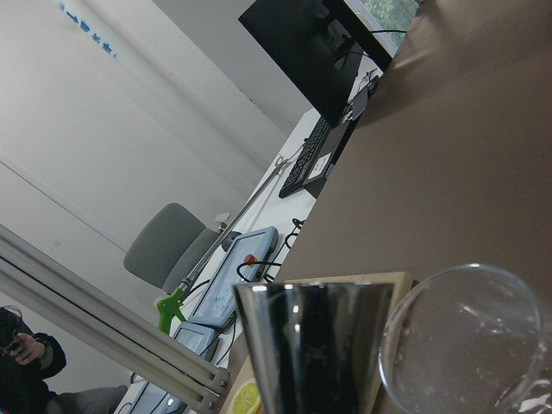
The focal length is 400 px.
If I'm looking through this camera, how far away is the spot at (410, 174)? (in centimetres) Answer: 61.2 cm
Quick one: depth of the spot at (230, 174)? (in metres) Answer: 2.755 m
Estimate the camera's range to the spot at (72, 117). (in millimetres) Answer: 2319 mm
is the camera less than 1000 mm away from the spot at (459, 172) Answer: Yes
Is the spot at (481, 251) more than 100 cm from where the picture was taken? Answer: No
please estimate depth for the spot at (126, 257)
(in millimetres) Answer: 2059 mm
